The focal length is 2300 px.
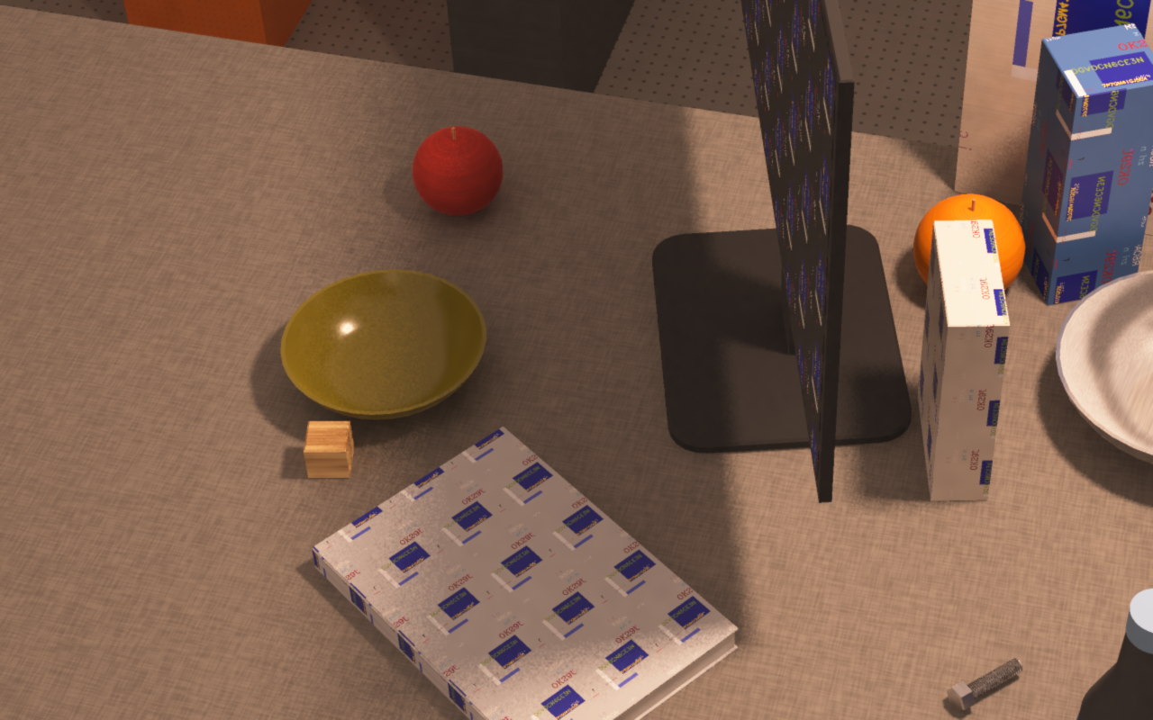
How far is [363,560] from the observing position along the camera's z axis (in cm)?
150.7

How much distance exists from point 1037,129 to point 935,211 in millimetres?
92

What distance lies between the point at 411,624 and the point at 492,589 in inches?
2.27

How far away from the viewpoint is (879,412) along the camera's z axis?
5.231ft

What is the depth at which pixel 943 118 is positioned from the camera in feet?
9.592

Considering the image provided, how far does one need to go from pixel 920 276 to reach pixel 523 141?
34.3 cm

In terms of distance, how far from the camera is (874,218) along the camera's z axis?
175.1cm

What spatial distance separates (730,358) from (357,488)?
0.924ft

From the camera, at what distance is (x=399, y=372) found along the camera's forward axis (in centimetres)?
165.1

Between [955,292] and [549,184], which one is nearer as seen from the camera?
[955,292]

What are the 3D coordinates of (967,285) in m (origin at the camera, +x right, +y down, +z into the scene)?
(0.248, -0.047, 1.455)

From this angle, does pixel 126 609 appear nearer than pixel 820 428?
No

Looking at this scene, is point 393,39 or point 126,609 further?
point 393,39

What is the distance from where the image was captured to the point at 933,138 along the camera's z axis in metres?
2.897

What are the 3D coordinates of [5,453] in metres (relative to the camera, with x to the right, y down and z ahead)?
(-0.402, 0.066, 1.617)

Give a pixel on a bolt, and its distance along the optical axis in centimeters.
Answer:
[982,685], 142.5 centimeters

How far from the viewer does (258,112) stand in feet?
6.148

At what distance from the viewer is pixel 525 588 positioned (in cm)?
148.4
